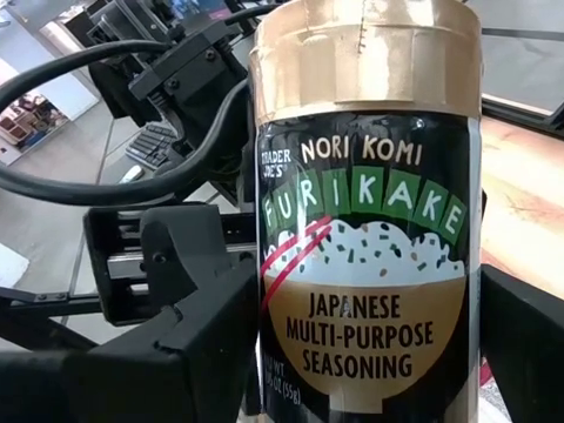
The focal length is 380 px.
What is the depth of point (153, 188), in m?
0.15
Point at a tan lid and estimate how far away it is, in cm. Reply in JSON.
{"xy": [351, 54], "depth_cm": 7.7}
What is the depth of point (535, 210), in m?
0.48
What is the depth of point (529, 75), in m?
2.11
